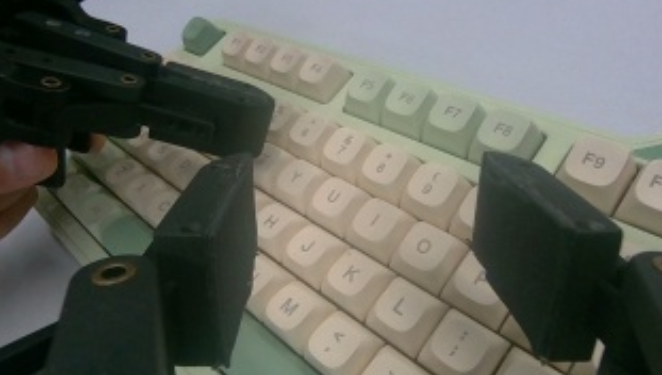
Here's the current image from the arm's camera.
1. Am I right that the point at 277,280 is closer to the camera than the point at 160,314, or not? Return a boolean.
False
2. Camera-to-point at 230,280 range? Roughly is fine. Don't use digits.
Eight centimetres.
3. Which one is less deep in the scene, the point at 184,101 or the point at 45,126?
The point at 45,126.
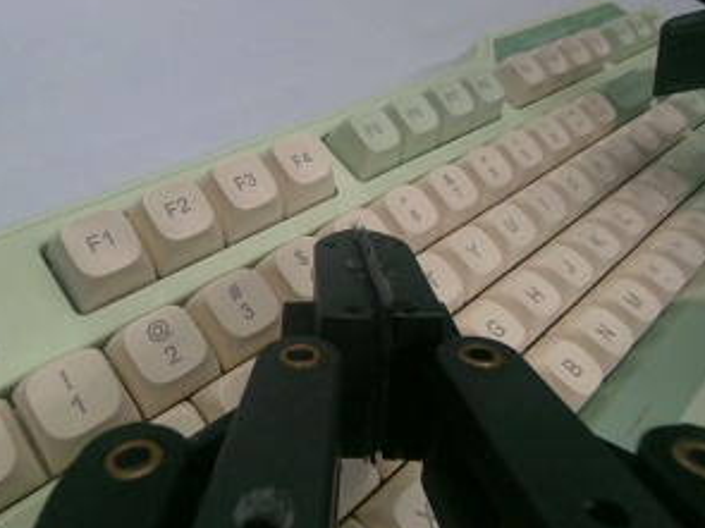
4. Am I right that the point at 20,259 is closer to the camera than the point at 302,149, or not? Return a boolean.
True
5. Camera-to-point at 182,290 range? Roughly is fine. Don't use digits.
Eleven centimetres.
6. Which one is less deep in the scene, the point at 565,388 or the point at 426,326?
The point at 426,326.
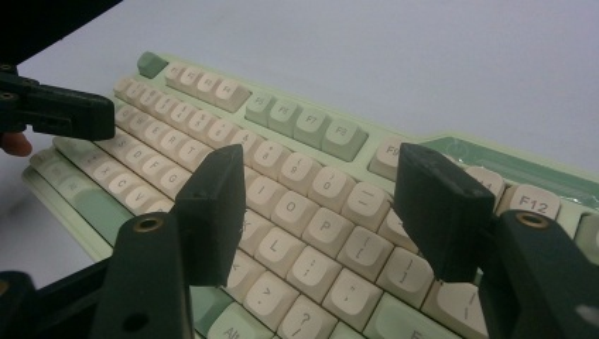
7. Am I right that the point at 233,229 is closer to the camera than the point at 329,322, or not? Return a boolean.
True
8. Camera-to-point at 592,158 range? Roughly is fine. Don't use digits.
Sixteen centimetres.
9. Which one is less deep in the scene, the point at 346,99 or the point at 280,199?
The point at 280,199.
